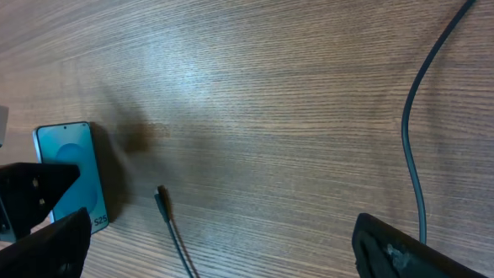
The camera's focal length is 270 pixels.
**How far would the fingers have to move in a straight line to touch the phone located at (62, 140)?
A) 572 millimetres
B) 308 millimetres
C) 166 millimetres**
B) 308 millimetres

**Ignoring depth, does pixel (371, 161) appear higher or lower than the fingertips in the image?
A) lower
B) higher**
B) higher

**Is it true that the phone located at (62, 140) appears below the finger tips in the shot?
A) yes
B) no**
B) no

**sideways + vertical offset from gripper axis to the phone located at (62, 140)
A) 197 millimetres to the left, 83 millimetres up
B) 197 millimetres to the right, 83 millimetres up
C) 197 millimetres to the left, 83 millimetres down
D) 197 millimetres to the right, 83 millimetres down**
C) 197 millimetres to the left, 83 millimetres down

